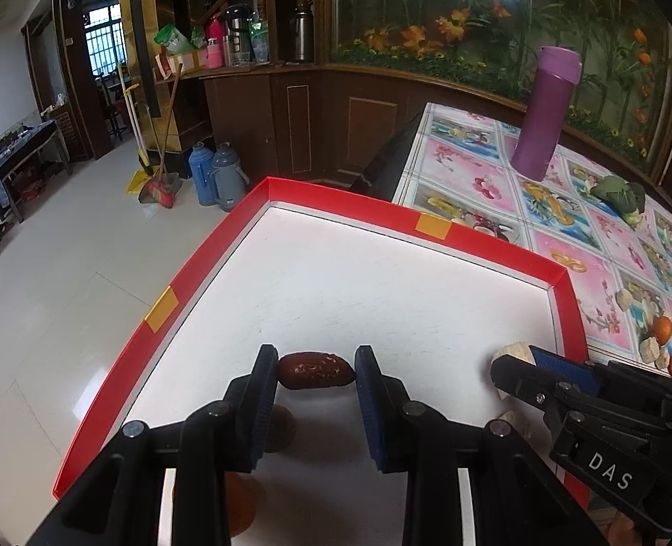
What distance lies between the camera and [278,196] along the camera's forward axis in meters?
0.226

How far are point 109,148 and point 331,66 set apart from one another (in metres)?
2.907

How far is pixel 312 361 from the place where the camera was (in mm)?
112

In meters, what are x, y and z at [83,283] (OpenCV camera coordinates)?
(-1.333, 0.049, 1.117)

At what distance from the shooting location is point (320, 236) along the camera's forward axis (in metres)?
0.214

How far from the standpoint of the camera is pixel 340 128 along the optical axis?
130.6cm

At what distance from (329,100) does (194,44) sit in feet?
3.074

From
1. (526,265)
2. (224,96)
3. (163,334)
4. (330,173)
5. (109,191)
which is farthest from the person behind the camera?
(109,191)

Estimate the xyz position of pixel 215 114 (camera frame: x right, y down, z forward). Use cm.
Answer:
(-62.4, -84.4, 128.8)

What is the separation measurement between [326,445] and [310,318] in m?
0.073

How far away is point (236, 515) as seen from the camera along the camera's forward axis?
7.7cm

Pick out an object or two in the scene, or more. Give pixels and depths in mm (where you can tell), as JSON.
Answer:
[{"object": "flask", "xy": [547, 114]}, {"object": "tray", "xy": [483, 240], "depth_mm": 199}, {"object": "dark reddish-brown date", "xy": [317, 371], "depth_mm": 109}]

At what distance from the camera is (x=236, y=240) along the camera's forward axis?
19.6 centimetres

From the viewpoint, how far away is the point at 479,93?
3.070ft

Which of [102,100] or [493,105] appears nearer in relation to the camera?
[493,105]

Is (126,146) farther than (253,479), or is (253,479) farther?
(126,146)

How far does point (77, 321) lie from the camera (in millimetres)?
965

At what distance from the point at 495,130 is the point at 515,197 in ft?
0.791
